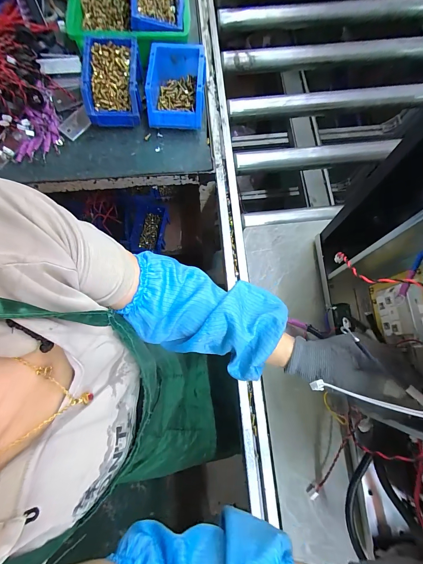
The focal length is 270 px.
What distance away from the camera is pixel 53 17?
0.600 m

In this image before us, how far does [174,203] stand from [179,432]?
27.44 inches

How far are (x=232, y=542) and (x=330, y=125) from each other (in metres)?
1.099

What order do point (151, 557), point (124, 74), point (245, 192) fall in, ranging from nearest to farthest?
point (151, 557) < point (124, 74) < point (245, 192)

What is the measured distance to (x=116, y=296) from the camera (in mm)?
287

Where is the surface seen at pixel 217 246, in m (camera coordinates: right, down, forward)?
(0.024, -0.129, 0.973)

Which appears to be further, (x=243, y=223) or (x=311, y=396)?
(x=243, y=223)

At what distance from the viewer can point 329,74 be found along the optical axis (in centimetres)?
75.3

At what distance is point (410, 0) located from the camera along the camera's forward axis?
723mm

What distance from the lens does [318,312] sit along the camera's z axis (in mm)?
484

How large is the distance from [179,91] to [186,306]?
1.612ft

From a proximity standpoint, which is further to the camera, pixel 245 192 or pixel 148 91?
pixel 245 192

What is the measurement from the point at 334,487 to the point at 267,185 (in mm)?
1142

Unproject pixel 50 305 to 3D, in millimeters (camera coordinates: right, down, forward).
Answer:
(-128, 18, 214)

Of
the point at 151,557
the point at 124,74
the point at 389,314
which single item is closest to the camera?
the point at 151,557

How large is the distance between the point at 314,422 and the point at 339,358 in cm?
22.1

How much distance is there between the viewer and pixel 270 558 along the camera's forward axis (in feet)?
0.843

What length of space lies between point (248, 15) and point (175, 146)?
0.496m

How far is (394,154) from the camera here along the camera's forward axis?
0.285m

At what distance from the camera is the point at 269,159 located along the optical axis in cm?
60.5

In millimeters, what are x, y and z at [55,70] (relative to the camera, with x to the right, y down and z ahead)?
(-331, -450, 566)

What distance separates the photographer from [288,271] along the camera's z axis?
516 millimetres

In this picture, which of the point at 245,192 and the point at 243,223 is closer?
the point at 243,223
